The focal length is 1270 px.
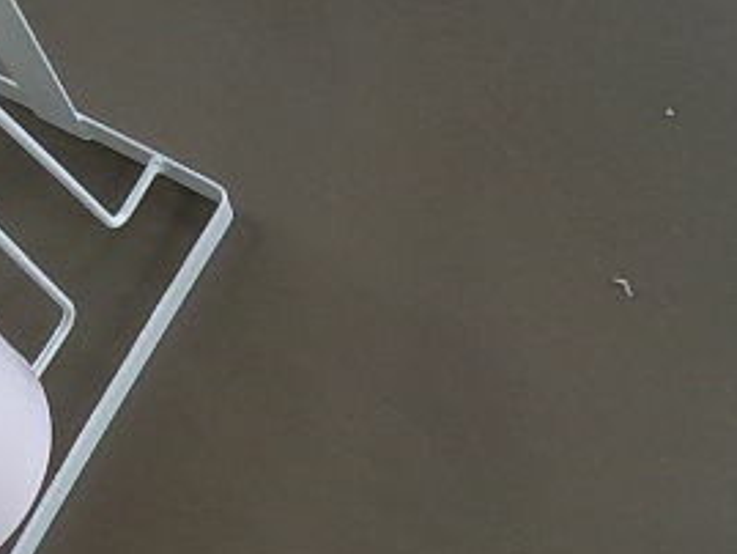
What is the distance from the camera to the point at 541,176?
0.42 m

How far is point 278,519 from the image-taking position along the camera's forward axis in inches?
15.23

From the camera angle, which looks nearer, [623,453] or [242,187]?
[623,453]

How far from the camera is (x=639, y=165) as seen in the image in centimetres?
42.4

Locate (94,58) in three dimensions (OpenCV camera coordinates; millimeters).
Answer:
(-91, -72, 440)

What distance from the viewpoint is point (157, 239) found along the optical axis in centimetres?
41.6

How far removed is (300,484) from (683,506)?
11.9 cm

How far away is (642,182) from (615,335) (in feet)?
0.18

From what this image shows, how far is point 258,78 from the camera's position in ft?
1.43

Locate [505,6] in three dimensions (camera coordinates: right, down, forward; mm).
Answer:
(47, -91, 444)

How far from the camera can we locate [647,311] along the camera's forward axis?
1.336 ft

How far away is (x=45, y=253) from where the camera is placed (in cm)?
41.5

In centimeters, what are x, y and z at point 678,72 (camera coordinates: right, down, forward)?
(10.5, -6.9, 43.5)

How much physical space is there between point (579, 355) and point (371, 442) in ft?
0.24

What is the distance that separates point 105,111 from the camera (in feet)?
1.42

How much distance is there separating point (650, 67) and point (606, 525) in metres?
0.16

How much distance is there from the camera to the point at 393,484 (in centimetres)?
39.0

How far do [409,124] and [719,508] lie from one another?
160mm

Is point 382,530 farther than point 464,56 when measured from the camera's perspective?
No

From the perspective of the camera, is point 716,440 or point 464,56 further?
point 464,56

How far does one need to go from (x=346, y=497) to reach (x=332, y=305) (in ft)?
0.20
